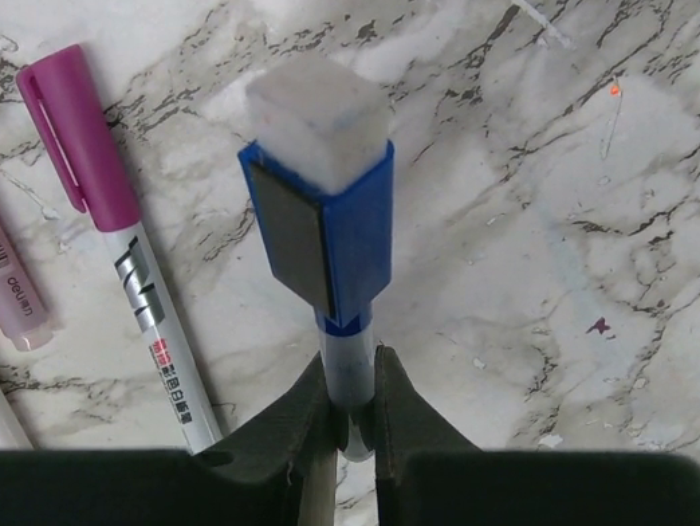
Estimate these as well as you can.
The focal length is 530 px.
**Question:** Please give distance of the table at pixel x=621, y=231 from the surface at x=514, y=353. Use inches. Answer "None" if you can't see it.
**Answer:** 1.9

**Question:** How far is the surface at x=511, y=203 away from the surface at x=51, y=228 in inches?
**Answer:** 4.9

**Question:** How far off is the magenta-capped white pen at pixel x=118, y=252 from whoever took this picture in inches? Answer "None" if you can't see it.
**Answer:** 5.4

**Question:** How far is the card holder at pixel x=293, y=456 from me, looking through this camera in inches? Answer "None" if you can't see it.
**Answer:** None

**Question:** Point to a pink pen, then give the depth in inches. Answer "None" if you can't see it.
**Answer:** x=150, y=325, 5.8 inches

